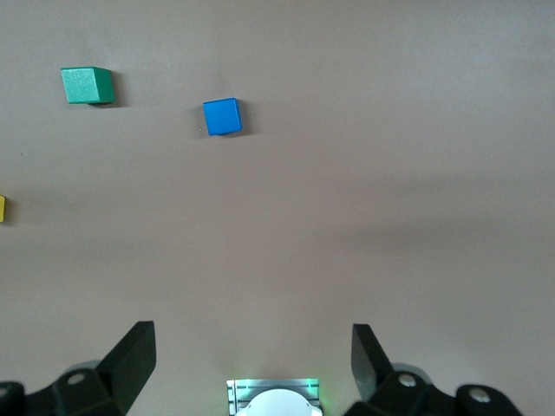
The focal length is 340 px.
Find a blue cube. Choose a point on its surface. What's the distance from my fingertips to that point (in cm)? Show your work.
Where the fingertips would meet: at (257, 331), depth: about 16.4 cm
Blue cube: at (222, 114), depth: about 50.6 cm
Ahead = object depth - fingertip depth = 50.6 - 16.4 = 34.2 cm
Right of the fingertips: about -7.6 cm
Down from the fingertips: about -20.3 cm
Straight-line distance = sqrt(ahead^2 + right^2 + down^2) = sqrt(34.2^2 + (-7.6)^2 + (-20.3)^2) = 40.5 cm
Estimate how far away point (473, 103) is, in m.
0.551
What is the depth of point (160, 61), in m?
0.527
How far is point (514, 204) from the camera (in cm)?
60.2
